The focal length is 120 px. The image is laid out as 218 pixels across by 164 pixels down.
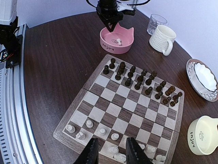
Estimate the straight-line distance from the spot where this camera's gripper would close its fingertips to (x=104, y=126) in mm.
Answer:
164

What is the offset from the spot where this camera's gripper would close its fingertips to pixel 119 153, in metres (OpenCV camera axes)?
(0.018, 0.102, 0.126)

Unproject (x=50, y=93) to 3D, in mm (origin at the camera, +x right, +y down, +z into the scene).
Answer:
(-171, 36, 295)

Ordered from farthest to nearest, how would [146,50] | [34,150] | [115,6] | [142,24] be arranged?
[142,24] → [146,50] → [115,6] → [34,150]

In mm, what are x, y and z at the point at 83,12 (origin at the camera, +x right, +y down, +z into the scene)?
(-164, -400, 587)

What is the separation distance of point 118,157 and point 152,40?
434 millimetres

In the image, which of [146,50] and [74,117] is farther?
[146,50]

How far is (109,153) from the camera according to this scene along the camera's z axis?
217 millimetres

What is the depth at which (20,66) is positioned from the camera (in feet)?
1.071

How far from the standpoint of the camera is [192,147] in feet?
0.795

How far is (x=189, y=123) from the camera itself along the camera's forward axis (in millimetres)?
298

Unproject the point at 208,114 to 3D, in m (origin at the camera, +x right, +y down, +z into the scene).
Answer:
(0.377, 0.129, 0.321)

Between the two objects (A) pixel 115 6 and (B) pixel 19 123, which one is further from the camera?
(A) pixel 115 6

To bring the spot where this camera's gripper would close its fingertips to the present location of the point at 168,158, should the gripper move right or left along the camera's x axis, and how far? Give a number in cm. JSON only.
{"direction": "right", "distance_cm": 14.2}

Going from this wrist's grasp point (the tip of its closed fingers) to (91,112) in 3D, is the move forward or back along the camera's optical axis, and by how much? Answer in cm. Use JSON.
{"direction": "forward", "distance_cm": 16.8}

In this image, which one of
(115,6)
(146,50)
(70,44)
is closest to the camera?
(115,6)

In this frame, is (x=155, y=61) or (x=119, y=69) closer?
(x=119, y=69)

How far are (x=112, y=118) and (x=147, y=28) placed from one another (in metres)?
0.497

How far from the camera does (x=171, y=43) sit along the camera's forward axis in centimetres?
37.7

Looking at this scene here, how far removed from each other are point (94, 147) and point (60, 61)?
34.3cm

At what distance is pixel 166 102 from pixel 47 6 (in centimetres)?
68.8

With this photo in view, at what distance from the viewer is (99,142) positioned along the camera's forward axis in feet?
0.745

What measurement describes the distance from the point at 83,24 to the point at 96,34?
0.108 metres

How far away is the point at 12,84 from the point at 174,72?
0.584m

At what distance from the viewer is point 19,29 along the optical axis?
0.441m

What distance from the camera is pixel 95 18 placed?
53.2 cm

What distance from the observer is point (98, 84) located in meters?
0.302
